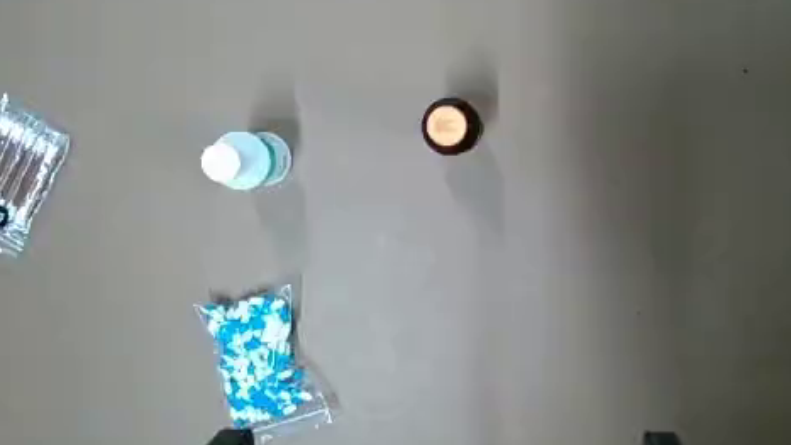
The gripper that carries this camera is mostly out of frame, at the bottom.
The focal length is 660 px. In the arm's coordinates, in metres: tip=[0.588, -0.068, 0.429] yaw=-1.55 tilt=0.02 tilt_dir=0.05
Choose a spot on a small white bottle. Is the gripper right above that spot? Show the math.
Small white bottle: at (244, 161)
Going straight down, the gripper lands at: (486, 235)
Gap right in the picture ~ -0.182 m
Gap up in the picture ~ 0.067 m
Picture right, in the arm's axes = (cos(yaw), sin(yaw)) = (cos(-1.55), sin(-1.55)) = (0.021, -1.000)
Picture up, in the arm's axes = (-sin(yaw), cos(yaw)) = (1.000, 0.021)
Move = gap right * picture right + gap up * picture up = -0.182 * (0.021, -1.000) + 0.067 * (1.000, 0.021) = (0.063, 0.183) m
Target = tip + move = (0.588, -0.068) + (0.063, 0.183) = (0.651, 0.115) m
Distance to move = sqrt(0.063**2 + 0.183**2) = 0.194 m
Lined up (within 0.02 m)? 0.194 >= 0.02, so no
